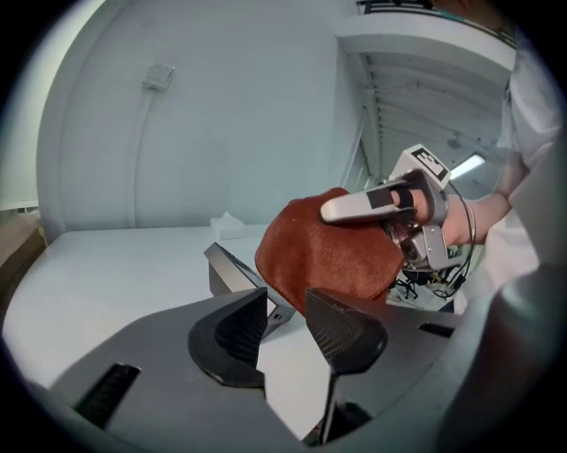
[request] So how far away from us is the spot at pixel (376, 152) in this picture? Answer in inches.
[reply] about 96.9 inches
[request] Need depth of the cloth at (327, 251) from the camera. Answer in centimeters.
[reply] about 13.0 centimeters
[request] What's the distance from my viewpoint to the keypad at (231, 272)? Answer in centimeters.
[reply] about 16.9 centimeters
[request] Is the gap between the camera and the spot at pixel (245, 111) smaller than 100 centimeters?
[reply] yes
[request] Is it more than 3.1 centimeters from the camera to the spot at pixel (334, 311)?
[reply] yes
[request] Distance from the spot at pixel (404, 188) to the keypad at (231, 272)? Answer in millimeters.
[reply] about 234 millimeters
